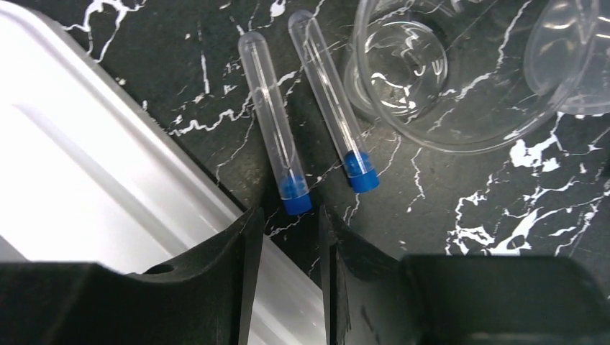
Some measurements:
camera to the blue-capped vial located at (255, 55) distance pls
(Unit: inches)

5.3

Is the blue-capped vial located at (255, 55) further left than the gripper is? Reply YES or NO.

YES

